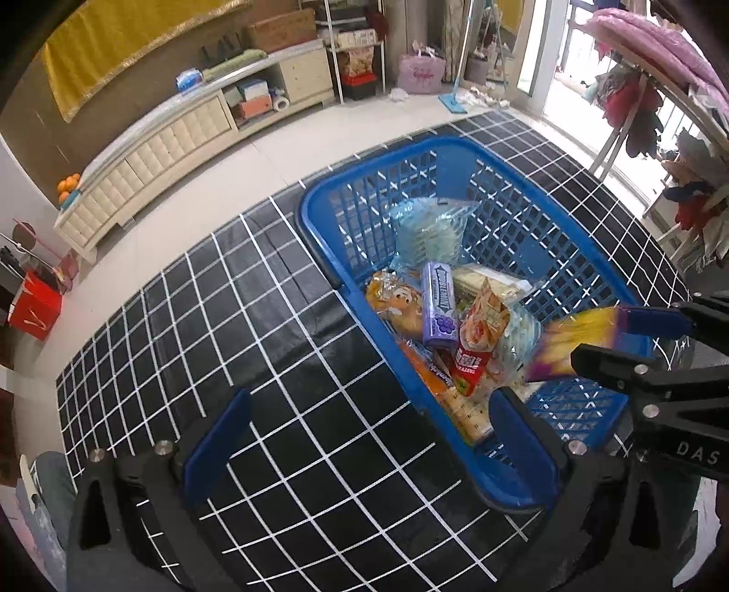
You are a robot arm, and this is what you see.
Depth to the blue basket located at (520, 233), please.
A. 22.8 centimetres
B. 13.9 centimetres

A. 22.8 centimetres

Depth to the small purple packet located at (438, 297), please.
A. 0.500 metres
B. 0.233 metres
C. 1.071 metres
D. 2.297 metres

B. 0.233 metres

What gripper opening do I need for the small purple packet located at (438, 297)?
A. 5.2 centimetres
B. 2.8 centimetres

B. 2.8 centimetres

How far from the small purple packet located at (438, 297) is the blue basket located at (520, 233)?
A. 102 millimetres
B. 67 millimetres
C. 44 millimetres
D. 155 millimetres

A. 102 millimetres

